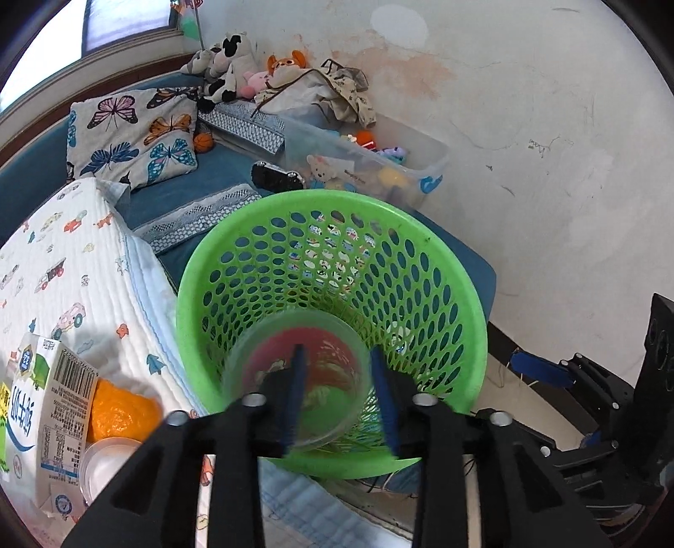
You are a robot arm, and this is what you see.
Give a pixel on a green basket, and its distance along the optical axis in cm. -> 442,270, 26.5 cm
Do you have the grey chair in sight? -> no
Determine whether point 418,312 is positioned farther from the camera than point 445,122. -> no
